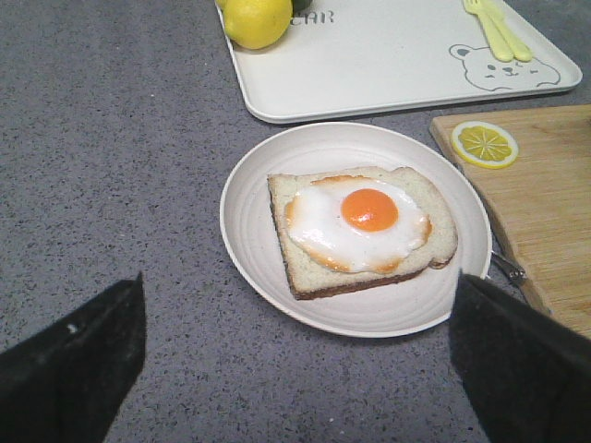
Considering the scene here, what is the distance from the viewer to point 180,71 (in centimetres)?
47.7

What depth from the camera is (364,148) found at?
0.400m

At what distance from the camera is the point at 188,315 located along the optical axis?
0.299 metres

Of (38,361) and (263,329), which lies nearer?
(38,361)

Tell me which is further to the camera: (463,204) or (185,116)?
(185,116)

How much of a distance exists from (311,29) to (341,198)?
0.296m

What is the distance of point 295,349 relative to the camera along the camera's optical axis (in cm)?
28.9

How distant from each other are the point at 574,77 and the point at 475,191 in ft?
0.863

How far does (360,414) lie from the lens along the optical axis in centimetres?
26.6

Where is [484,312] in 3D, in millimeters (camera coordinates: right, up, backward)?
(37, -22, -90)

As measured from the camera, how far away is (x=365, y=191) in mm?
342

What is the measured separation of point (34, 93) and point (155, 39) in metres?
0.144

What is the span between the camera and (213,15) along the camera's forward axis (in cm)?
55.8

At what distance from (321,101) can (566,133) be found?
0.772 ft

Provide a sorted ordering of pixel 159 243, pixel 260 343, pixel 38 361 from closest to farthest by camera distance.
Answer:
pixel 38 361 → pixel 260 343 → pixel 159 243

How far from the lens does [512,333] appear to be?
0.082 metres

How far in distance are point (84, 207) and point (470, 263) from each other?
0.958ft

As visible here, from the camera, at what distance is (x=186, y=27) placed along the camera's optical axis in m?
0.535

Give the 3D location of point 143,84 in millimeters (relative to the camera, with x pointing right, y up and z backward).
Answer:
(-154, 117, -458)

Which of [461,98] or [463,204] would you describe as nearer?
[463,204]

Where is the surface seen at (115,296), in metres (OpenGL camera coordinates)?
(-0.035, -0.019, -0.089)

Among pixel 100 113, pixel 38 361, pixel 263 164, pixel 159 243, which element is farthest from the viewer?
pixel 100 113

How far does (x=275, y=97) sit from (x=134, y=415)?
30.9 cm
